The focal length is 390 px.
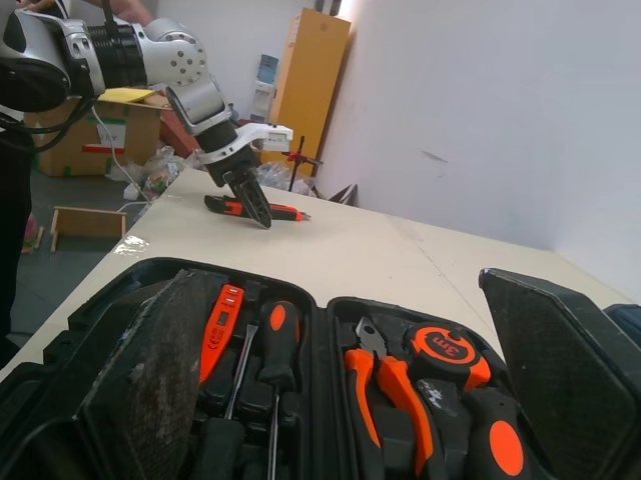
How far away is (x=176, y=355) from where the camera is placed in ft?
0.242

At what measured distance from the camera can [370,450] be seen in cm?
18.9

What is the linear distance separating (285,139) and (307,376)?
0.343 m

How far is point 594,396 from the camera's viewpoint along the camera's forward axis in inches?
2.39

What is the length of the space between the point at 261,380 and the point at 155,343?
163 mm

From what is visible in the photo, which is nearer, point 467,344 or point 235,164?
point 467,344

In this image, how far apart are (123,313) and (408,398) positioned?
0.202 m

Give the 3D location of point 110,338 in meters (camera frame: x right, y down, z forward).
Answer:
(-0.033, 0.015, 0.061)

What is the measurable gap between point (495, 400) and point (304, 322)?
0.132m

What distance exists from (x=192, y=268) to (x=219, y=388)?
0.127 metres

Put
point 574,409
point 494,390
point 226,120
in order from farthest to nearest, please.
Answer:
point 226,120, point 494,390, point 574,409

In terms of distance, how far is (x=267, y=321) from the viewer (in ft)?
0.877

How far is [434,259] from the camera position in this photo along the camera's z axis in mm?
576

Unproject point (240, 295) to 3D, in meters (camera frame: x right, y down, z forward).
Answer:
(-0.060, 0.041, 0.293)

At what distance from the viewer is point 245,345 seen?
0.243 metres

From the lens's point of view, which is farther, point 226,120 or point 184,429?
point 226,120

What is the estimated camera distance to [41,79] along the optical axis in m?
0.312

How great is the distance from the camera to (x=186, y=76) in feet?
1.327

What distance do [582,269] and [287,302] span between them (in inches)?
26.96

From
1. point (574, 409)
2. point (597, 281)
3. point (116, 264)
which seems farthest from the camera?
point (597, 281)

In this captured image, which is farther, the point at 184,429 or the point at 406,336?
the point at 406,336

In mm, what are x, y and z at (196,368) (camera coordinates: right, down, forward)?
(-27, 28, 85)

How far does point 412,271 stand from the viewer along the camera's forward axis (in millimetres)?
503
